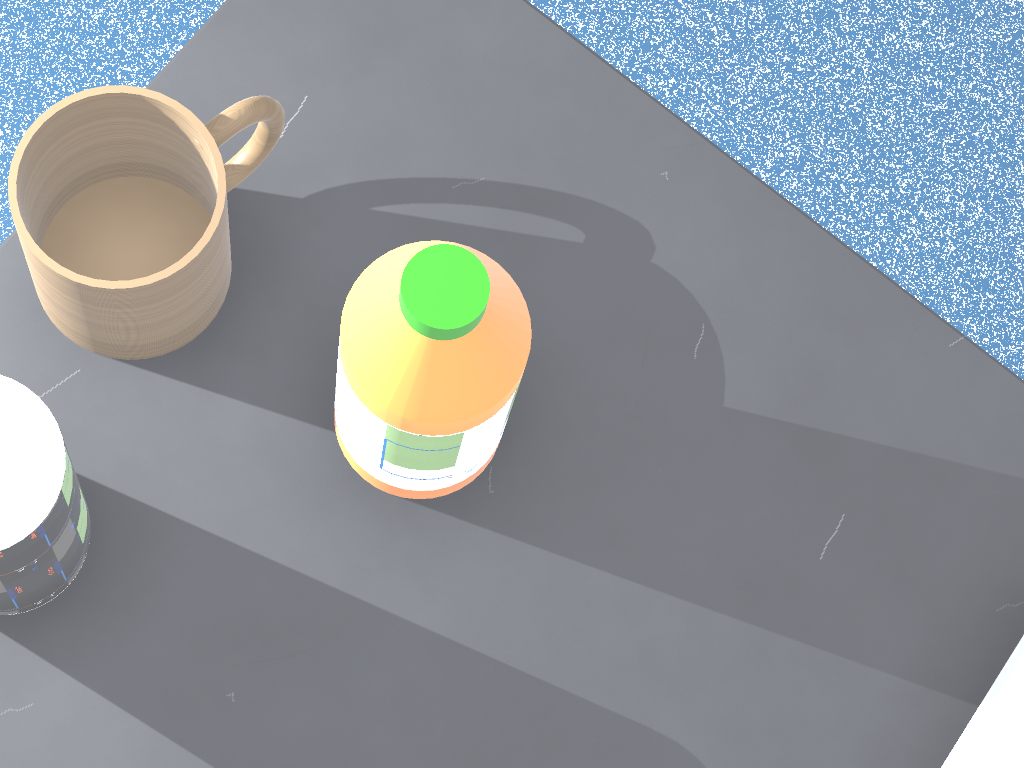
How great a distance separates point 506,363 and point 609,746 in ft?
0.60

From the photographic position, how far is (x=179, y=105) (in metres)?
0.91

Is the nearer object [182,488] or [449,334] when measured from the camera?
[449,334]

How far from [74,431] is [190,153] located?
0.397 feet

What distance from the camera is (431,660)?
0.96 metres

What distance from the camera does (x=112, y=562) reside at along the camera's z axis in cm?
95.9

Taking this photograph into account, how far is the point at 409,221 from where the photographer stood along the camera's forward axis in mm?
1007

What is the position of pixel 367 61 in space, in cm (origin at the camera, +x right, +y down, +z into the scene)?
(-6.0, -13.4, 102.4)

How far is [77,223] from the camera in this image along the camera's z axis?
3.249ft

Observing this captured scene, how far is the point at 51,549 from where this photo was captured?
883 millimetres

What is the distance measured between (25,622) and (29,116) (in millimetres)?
820

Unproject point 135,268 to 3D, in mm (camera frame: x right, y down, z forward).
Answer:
(-151, -46, 987)

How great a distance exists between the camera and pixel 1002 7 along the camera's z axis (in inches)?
70.67

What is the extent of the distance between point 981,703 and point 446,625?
0.703ft

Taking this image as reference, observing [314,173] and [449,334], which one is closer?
[449,334]

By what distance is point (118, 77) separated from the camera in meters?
1.72
